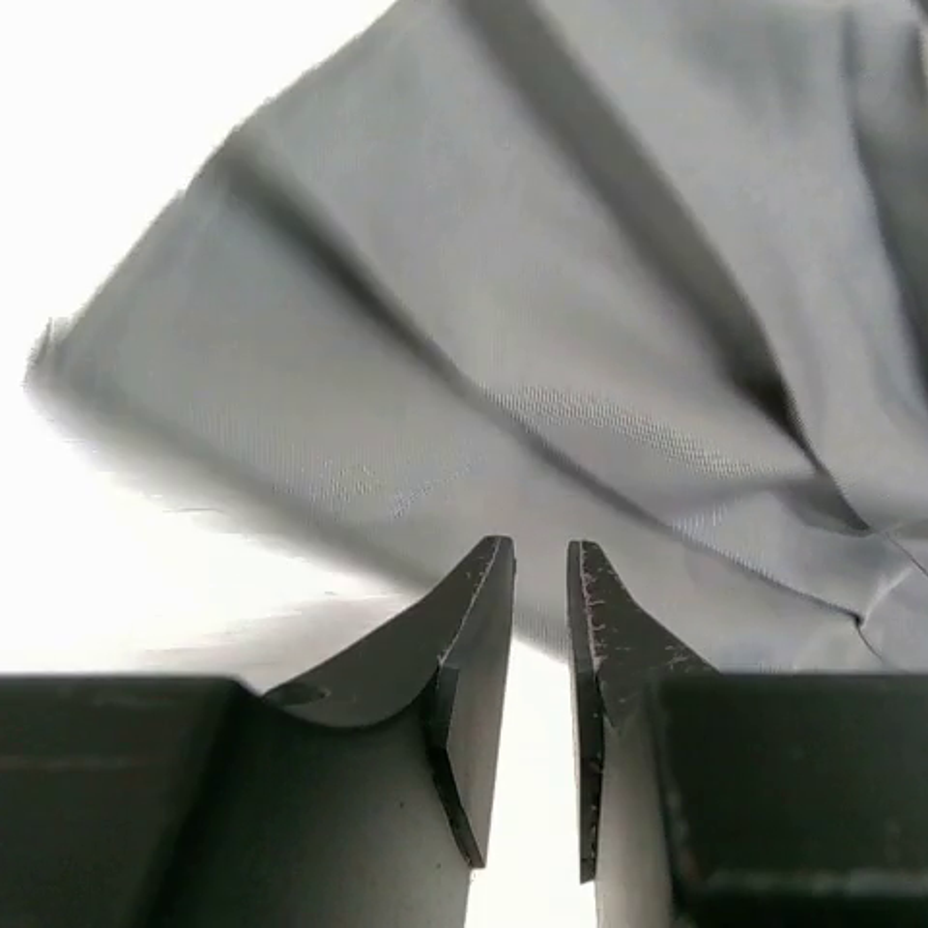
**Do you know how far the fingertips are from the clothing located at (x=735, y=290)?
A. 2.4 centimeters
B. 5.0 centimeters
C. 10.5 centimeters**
C.

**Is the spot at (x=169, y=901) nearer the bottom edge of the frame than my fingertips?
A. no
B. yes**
B.

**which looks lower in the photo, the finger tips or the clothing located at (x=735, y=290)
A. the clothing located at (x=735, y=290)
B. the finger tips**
B.

